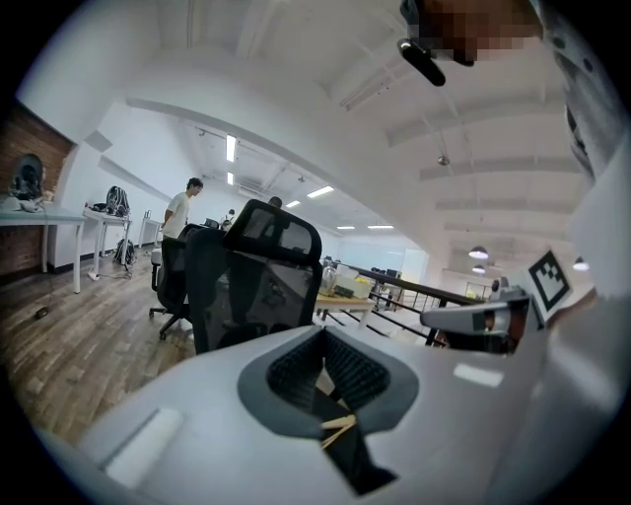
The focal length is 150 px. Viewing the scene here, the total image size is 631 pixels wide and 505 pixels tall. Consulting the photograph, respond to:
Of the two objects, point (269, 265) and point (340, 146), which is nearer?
point (269, 265)

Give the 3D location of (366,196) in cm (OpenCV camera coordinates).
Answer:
(78.9, -95.8, 237.5)

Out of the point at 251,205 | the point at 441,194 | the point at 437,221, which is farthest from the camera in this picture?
the point at 437,221

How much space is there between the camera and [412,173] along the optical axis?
3.039 meters

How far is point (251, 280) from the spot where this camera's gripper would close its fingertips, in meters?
0.394

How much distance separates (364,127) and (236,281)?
9.968 ft

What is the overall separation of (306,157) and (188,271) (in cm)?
190.8

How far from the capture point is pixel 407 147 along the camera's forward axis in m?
2.417

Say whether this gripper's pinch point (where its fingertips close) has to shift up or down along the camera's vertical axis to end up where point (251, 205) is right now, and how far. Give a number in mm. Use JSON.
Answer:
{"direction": "up", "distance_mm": 191}

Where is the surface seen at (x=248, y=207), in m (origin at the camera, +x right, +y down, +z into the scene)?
(-0.200, -0.128, 0.384)

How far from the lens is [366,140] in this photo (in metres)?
2.173

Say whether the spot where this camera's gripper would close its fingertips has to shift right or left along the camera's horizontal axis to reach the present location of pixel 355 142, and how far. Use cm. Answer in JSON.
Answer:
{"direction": "right", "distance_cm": 57.5}

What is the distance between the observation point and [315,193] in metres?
4.258

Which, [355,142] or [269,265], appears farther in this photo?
[355,142]

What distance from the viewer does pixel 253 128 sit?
131.8 cm

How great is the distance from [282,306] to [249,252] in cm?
23.2

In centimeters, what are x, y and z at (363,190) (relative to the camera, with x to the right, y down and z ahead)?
(72.4, -103.8, 231.6)

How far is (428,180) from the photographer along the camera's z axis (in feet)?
9.827

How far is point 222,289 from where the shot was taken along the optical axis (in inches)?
14.41

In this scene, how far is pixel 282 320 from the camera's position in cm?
51.2

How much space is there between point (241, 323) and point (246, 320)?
21mm

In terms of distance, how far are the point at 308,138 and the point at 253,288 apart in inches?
80.64

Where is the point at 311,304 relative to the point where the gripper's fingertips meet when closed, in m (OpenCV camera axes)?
(-0.046, 0.168, 0.505)

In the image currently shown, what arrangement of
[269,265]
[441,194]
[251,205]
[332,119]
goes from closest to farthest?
[251,205] < [269,265] < [332,119] < [441,194]

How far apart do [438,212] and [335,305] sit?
524.0 cm

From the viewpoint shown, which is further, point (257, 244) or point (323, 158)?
point (323, 158)

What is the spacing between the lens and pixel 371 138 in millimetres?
2220
